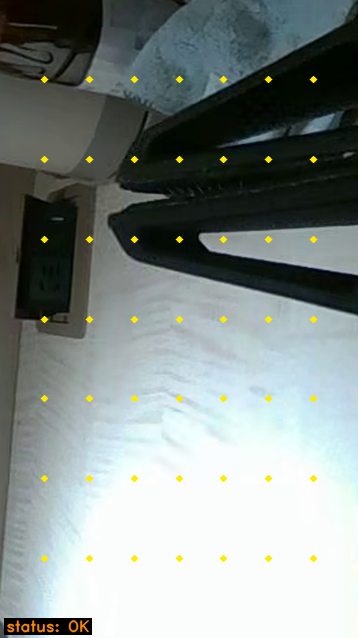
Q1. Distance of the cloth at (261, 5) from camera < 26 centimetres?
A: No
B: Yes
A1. A

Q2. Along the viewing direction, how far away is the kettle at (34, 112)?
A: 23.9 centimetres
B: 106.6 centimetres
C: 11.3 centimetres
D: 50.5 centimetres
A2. D

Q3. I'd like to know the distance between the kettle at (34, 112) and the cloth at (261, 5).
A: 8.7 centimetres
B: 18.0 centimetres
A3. B

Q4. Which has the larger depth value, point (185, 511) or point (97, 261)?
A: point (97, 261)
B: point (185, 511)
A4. A

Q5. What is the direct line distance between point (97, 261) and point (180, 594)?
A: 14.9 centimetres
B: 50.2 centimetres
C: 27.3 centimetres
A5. C

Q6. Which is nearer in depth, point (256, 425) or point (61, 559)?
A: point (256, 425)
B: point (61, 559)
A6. A

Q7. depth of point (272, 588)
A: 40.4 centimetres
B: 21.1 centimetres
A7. A

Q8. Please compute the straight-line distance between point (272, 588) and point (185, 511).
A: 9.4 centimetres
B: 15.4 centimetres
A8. A

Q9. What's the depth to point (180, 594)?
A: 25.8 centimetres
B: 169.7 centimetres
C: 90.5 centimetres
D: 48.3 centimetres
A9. D

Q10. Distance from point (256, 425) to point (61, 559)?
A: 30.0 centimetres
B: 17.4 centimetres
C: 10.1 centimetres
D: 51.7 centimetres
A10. A

